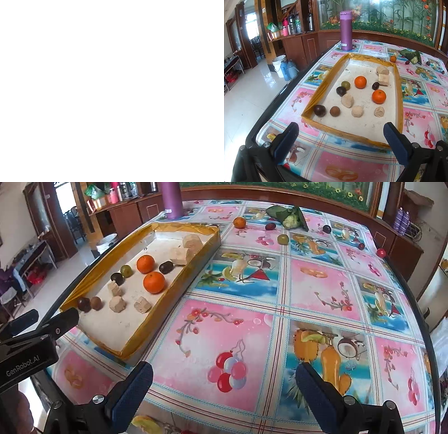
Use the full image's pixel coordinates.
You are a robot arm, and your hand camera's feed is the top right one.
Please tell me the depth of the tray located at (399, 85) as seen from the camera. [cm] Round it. Roughly 23cm from the viewpoint.
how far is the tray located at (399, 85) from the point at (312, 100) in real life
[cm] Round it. Around 22cm.
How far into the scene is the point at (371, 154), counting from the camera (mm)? Close to 147mm.
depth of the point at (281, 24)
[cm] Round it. Estimated at 144cm.
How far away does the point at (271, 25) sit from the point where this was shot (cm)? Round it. About 125cm.
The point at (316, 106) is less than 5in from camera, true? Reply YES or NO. NO
